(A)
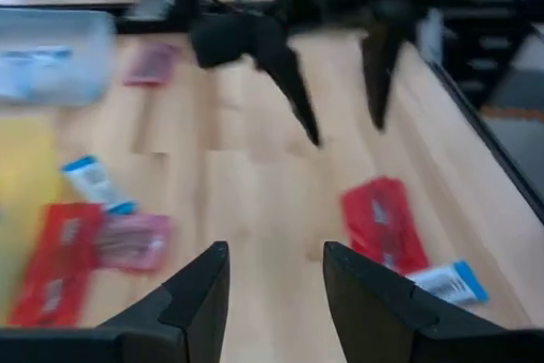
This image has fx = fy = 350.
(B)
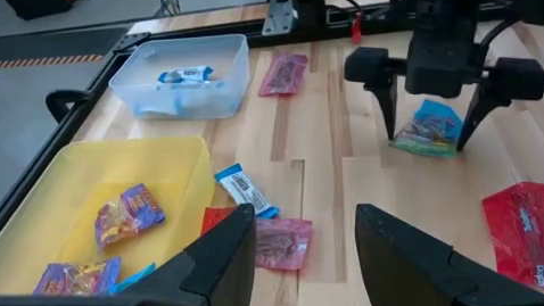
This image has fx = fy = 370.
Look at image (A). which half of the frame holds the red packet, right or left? Left.
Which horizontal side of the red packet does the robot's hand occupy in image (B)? Left.
